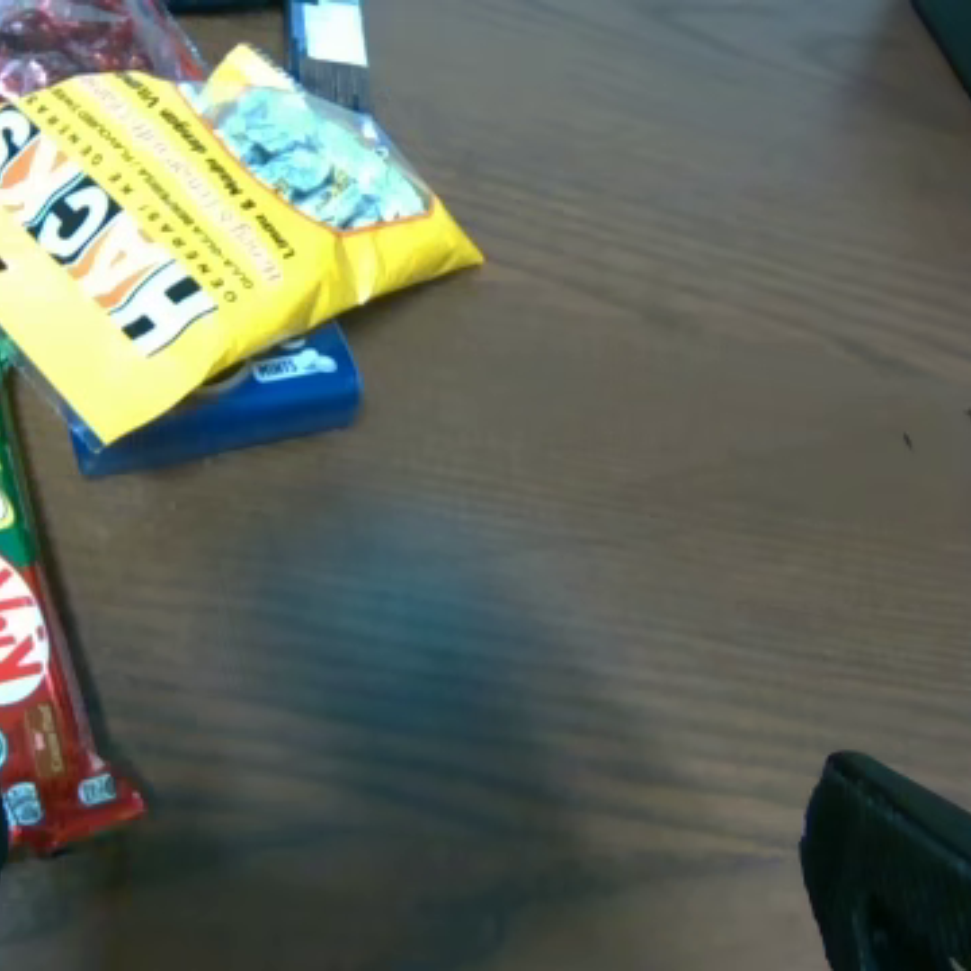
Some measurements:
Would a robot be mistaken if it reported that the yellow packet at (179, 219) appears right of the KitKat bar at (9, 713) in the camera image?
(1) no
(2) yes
1
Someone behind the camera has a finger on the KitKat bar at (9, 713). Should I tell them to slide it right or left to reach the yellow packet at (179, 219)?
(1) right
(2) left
1
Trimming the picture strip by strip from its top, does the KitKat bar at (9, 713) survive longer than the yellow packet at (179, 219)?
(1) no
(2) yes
2
